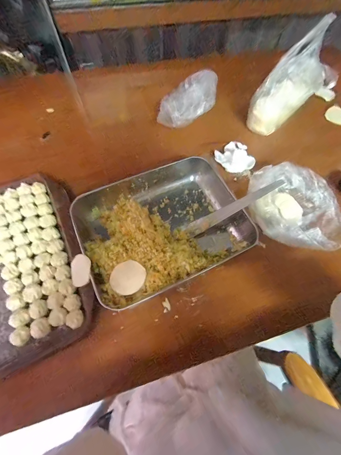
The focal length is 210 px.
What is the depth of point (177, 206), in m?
0.323
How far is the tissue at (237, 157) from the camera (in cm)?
43.2
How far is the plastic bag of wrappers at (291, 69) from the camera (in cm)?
44.3
